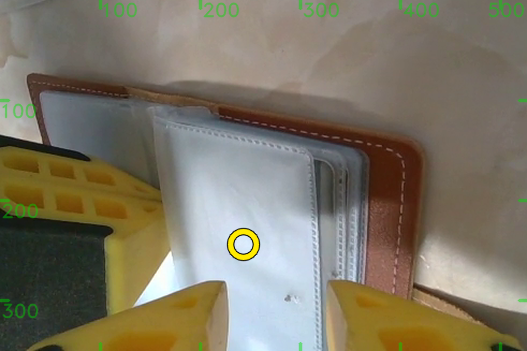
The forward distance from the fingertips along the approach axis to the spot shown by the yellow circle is 3 centimeters.
